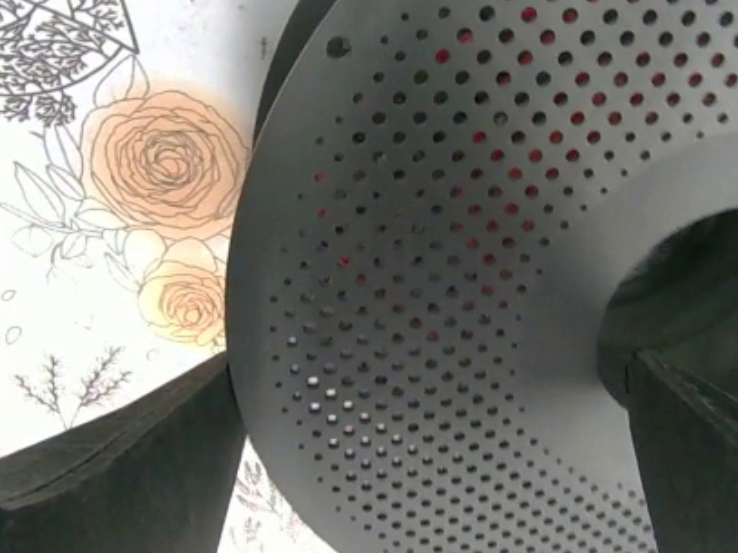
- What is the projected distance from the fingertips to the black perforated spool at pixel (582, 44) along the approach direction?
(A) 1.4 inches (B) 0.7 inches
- (B)
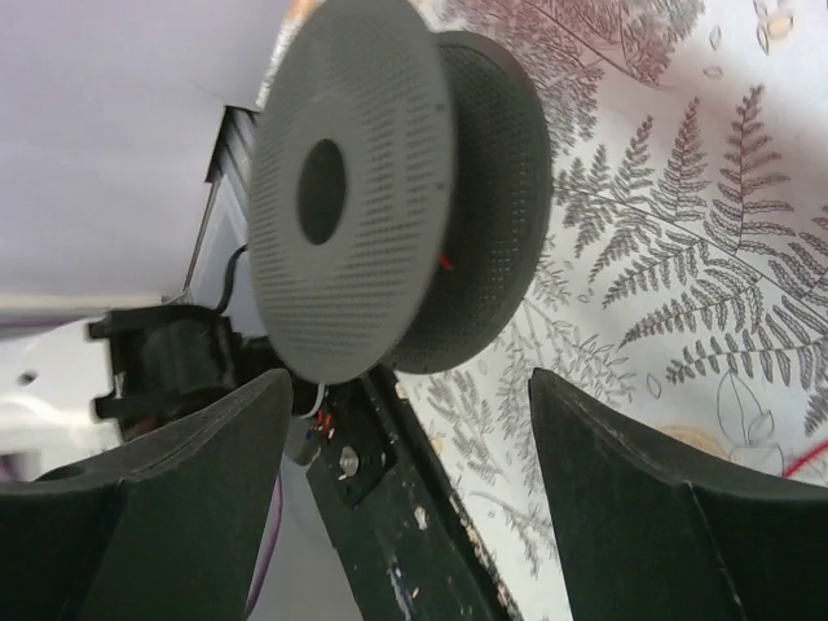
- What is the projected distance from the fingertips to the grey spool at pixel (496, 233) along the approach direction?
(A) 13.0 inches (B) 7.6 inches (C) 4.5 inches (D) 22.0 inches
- (C)
